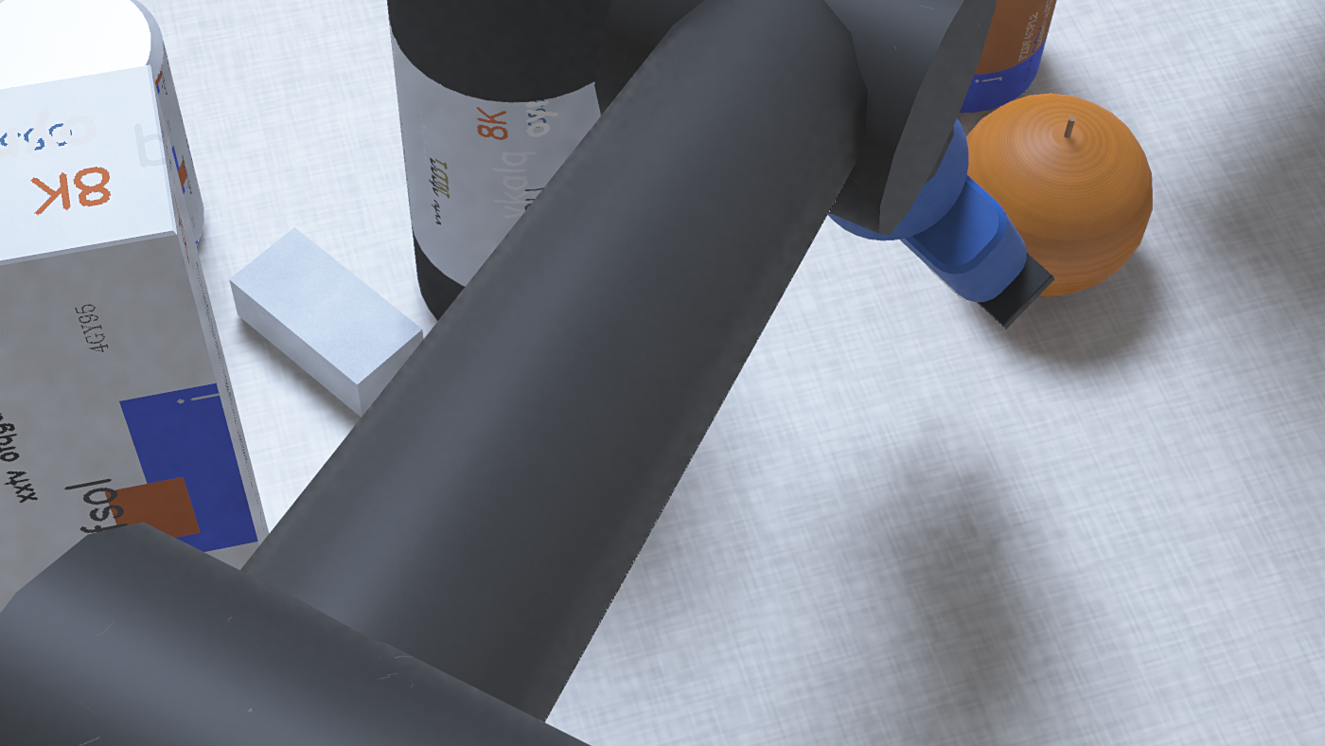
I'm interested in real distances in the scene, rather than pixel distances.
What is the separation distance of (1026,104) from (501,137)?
22.5 centimetres

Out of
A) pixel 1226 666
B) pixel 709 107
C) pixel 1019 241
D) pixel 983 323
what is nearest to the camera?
pixel 709 107

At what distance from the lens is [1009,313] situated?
0.713m

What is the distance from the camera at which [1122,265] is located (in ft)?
2.787

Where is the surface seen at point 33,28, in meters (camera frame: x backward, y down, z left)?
(-0.791, -0.127, 0.232)

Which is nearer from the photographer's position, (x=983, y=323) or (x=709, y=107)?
(x=709, y=107)

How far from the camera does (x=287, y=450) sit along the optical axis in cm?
82.4

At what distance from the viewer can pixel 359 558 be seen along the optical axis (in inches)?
13.80

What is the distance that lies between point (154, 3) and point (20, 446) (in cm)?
43.3

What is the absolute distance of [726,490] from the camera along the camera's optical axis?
0.821 m

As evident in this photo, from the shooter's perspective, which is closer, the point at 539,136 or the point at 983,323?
the point at 539,136

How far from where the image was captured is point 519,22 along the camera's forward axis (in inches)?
27.09

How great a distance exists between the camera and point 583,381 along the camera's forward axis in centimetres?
40.1

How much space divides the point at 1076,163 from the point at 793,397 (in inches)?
5.56

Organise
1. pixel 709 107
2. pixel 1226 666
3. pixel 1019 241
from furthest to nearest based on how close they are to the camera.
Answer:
pixel 1226 666 > pixel 1019 241 > pixel 709 107

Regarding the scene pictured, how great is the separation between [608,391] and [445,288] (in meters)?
0.436

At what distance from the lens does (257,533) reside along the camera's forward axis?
634 mm

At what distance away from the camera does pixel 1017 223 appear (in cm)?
82.3

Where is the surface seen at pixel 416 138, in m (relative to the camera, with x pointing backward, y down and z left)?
(-0.765, -0.083, 0.087)

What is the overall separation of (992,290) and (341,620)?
0.405 m

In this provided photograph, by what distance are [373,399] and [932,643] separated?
23.3cm

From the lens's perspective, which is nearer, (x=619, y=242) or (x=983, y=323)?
(x=619, y=242)

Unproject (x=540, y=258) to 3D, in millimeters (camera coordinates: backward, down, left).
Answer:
(-431, -23, 24)
